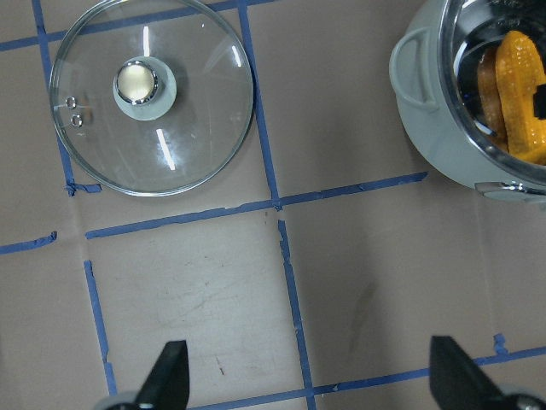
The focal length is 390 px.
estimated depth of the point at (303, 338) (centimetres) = 48.4
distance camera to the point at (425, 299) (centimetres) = 48.0
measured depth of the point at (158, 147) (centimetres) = 47.1
